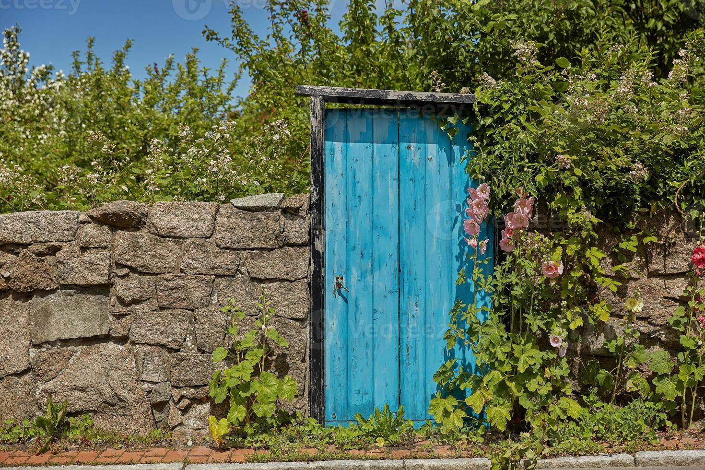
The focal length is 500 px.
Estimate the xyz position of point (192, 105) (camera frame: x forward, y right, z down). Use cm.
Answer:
(704, -225, -183)

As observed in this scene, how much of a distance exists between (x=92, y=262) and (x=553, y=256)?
11.1 ft

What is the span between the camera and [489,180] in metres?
3.79

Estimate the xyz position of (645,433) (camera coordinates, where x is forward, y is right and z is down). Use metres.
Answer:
(3.56, 2.09, 1.42)

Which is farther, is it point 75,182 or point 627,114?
point 75,182

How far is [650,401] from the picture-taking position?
12.3 feet

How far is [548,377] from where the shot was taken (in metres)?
3.66

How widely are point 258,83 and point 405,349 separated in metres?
4.08

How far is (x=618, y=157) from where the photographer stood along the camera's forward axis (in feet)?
12.0

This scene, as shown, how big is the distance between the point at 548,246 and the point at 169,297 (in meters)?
2.80

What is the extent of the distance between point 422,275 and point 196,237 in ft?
5.68

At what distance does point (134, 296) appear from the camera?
3.72 metres

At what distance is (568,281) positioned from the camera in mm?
3635

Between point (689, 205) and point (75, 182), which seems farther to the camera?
point (75, 182)

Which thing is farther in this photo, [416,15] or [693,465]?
[416,15]

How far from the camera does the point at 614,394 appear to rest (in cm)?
373

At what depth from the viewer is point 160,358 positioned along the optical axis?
372 centimetres

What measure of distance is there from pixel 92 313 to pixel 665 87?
4.83 meters

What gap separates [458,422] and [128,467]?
225cm

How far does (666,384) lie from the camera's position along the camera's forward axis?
3.66 metres

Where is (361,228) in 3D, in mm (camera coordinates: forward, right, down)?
(3805, 71, -53)
